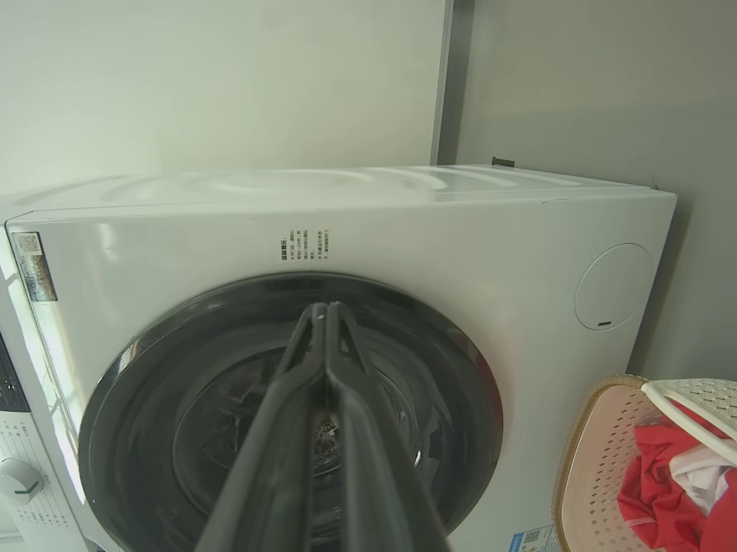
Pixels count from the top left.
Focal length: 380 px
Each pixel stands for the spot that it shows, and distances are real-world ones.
**Question:** how far is it point (x=530, y=395) to point (x=353, y=266)
**Answer:** Roughly 298 millimeters.

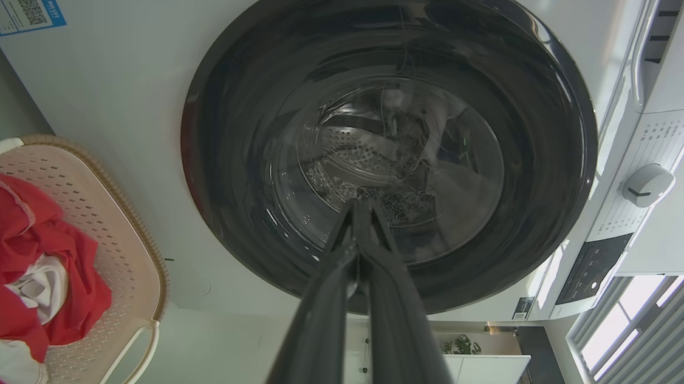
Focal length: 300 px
**Question:** how far is it point (x=164, y=383) to point (x=53, y=361)
**Answer:** Roughly 358 millimeters.

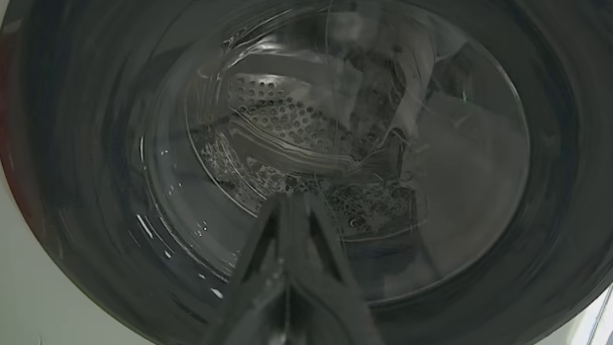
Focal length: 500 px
**Question:** how far is it point (x=553, y=107) to point (x=334, y=47)
**Answer:** Roughly 153 millimeters.

